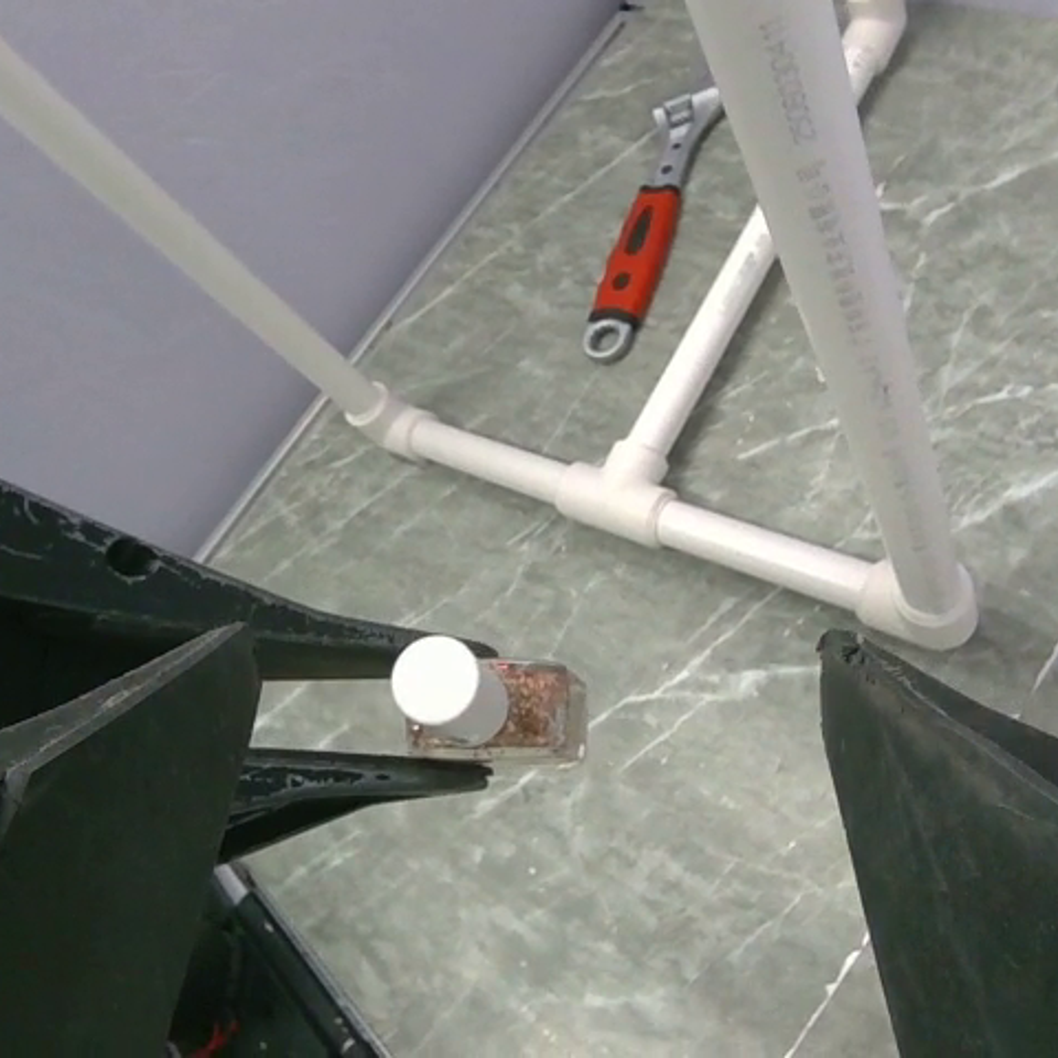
The round white cap has a width of 0.016 meters.
Measured from the camera, the white pipe @ (x=1, y=67) is 0.402 meters away.
Of the round white cap and the red-handled adjustable wrench, the lower depth value goes to the round white cap.
